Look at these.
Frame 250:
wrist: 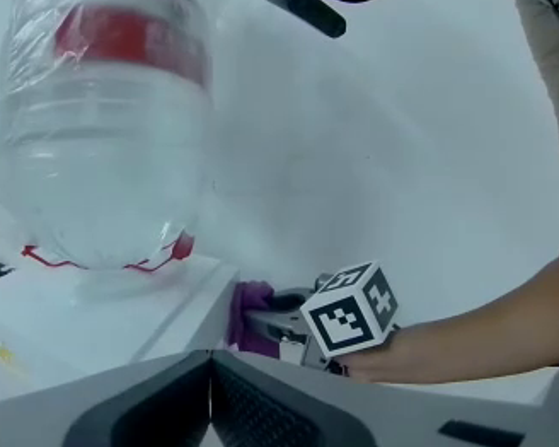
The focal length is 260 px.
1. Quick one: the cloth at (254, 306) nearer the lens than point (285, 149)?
Yes.
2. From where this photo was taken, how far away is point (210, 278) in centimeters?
33.4
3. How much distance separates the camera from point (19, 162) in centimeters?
13.8
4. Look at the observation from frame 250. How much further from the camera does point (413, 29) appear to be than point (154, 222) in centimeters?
18.1
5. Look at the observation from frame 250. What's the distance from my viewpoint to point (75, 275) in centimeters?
23.3
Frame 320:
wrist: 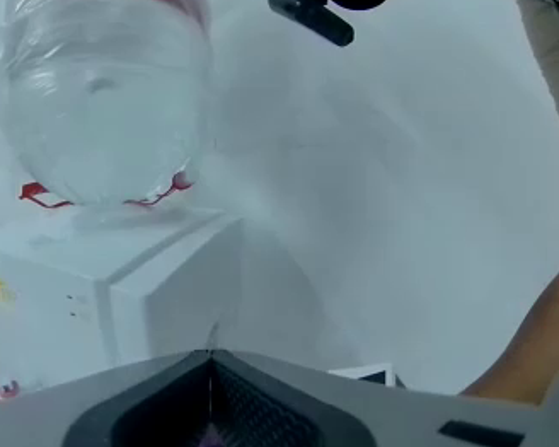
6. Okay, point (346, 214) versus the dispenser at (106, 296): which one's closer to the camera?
dispenser at (106, 296)
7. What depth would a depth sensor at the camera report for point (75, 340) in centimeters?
13.6
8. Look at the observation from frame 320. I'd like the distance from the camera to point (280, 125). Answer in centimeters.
43.5
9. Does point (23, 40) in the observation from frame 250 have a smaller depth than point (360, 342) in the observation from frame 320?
Yes.
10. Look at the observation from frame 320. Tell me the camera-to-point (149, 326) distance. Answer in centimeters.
13.5
